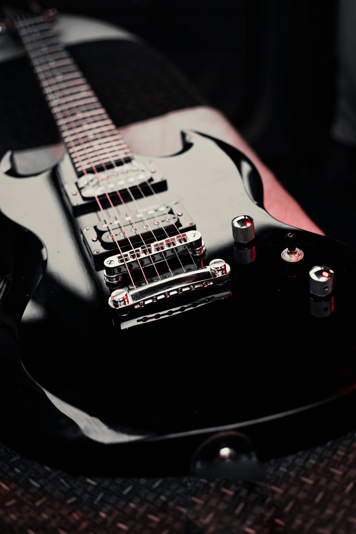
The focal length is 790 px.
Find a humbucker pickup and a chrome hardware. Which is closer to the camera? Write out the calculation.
Humbucker pickup: at (115, 185), depth: about 74.2 cm
Chrome hardware: at (170, 287), depth: about 63.4 cm
Compare the depths: 63.4 < 74.2
Closer: chrome hardware
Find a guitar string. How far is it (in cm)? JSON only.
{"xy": [90, 158], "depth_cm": 78.9}
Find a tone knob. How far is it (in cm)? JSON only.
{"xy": [320, 281], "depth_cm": 60.3}
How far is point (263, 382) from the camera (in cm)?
57.1
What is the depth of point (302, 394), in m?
0.56
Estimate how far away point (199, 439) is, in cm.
55.3
